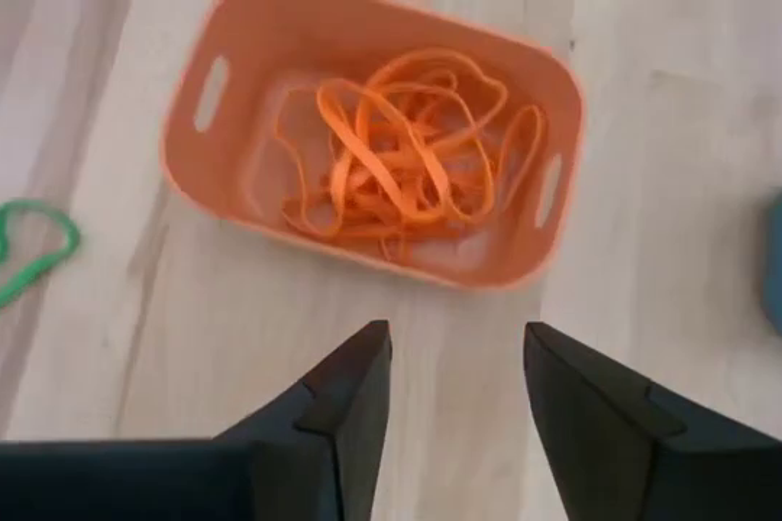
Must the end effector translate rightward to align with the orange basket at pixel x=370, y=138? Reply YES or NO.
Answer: NO
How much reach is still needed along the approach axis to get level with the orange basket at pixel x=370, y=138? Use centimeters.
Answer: 12.4
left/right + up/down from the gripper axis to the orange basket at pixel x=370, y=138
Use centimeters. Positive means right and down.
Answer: [-3.1, -3.4]
